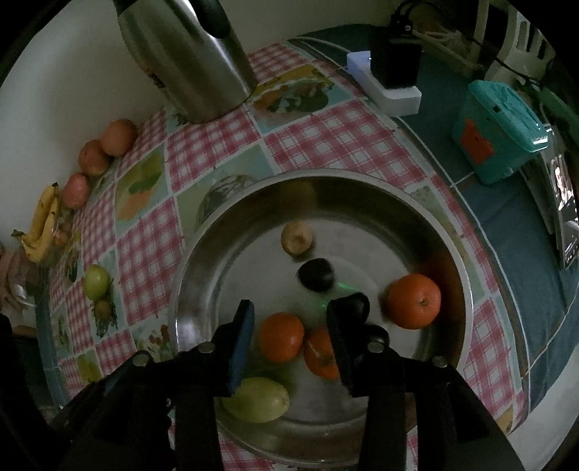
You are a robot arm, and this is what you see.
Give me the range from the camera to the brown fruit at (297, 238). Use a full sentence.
Looking through the camera, the brown fruit at (297, 238) is about 0.165 meters away.
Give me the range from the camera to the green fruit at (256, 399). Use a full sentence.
Looking through the camera, the green fruit at (256, 399) is about 0.130 meters away.
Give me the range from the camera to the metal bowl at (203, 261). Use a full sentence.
Looking through the camera, the metal bowl at (203, 261) is about 0.177 meters away.
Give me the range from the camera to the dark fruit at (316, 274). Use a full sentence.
Looking through the camera, the dark fruit at (316, 274) is about 0.156 meters away.
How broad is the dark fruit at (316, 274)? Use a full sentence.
Measured across, the dark fruit at (316, 274) comes to 0.025 meters.
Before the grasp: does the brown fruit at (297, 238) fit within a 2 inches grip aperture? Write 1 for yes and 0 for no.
1
